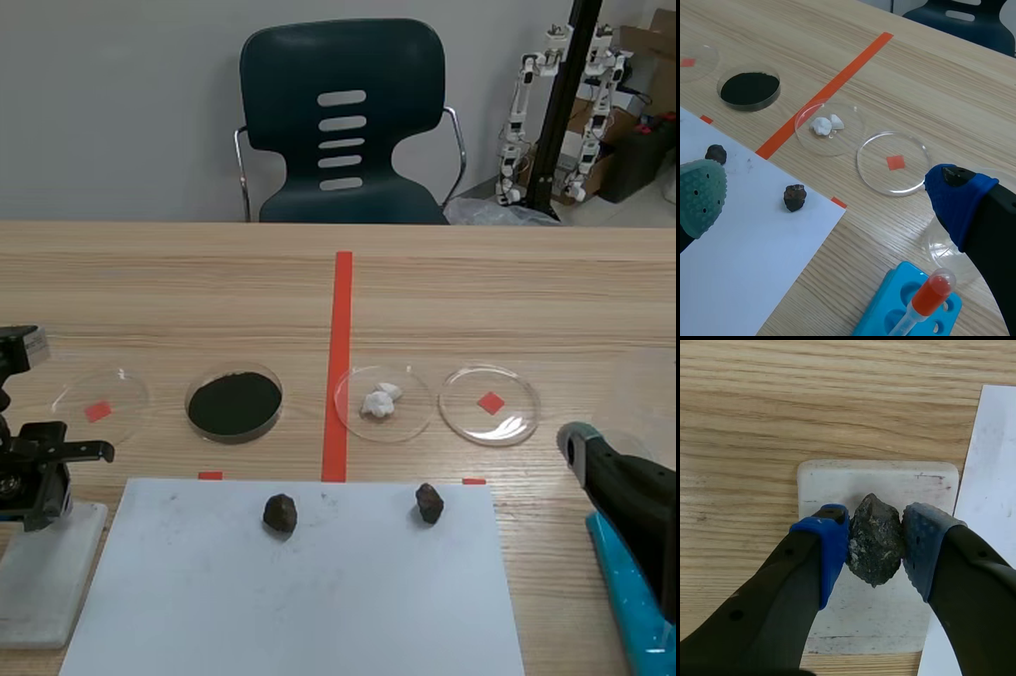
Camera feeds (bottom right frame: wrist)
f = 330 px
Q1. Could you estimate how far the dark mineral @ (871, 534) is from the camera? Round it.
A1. That's 13cm.

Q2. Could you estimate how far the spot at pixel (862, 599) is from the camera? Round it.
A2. That's 15cm.

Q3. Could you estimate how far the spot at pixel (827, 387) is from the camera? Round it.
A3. That's 12cm.

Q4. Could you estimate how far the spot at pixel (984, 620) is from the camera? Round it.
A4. That's 9cm.

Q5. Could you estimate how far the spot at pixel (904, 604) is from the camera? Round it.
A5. That's 15cm.

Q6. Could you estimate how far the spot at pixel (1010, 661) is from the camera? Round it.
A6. That's 8cm.

